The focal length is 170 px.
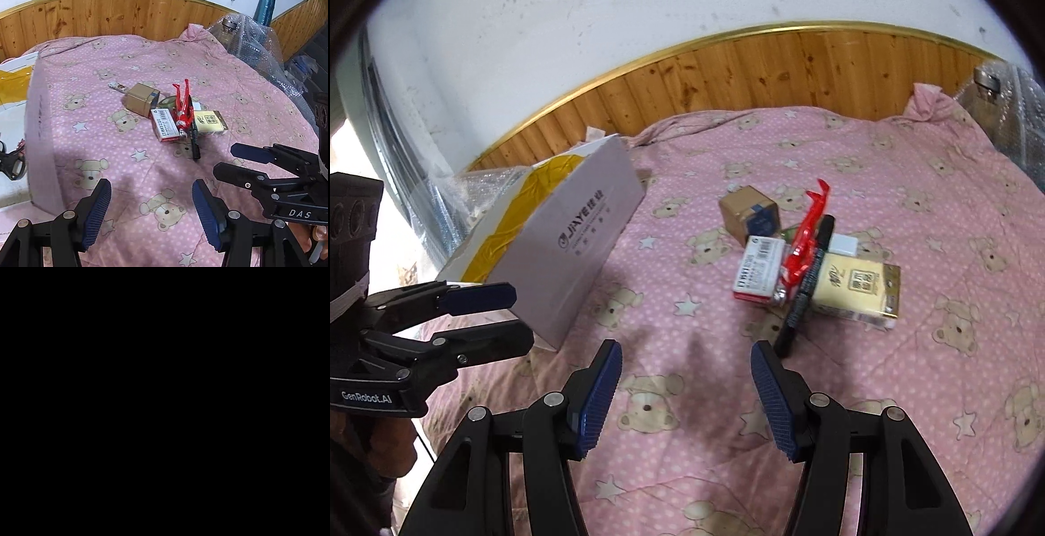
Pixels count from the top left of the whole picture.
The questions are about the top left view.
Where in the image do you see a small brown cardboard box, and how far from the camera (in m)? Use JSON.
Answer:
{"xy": [142, 100], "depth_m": 0.312}

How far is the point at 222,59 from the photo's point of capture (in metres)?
0.627

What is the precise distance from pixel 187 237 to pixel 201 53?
2.097 feet

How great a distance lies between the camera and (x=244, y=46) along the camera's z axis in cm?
68.2

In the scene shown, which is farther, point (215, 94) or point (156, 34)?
point (156, 34)

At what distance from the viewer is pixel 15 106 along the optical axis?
0.279 meters

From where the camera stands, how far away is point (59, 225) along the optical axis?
5.9 centimetres

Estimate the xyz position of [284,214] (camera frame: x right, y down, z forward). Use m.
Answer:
(0.095, 0.060, 0.092)

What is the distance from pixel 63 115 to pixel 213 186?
320 millimetres

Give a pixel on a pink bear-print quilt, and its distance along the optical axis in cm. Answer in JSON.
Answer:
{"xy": [151, 172], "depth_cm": 26.4}

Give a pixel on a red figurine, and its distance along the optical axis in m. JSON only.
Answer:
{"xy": [183, 106], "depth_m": 0.320}

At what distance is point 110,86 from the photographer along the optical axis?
381 millimetres

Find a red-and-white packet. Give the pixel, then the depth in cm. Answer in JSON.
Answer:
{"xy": [166, 128], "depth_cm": 30.9}

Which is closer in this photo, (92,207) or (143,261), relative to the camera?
(92,207)

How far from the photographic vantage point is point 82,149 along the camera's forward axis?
0.861 ft

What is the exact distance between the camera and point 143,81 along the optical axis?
418 millimetres

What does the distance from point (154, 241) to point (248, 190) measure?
0.193 metres

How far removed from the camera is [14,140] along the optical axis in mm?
231

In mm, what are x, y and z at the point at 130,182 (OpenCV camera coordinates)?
(-51, 76, 244)

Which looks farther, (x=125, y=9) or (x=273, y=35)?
(x=273, y=35)

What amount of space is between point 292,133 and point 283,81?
352 mm
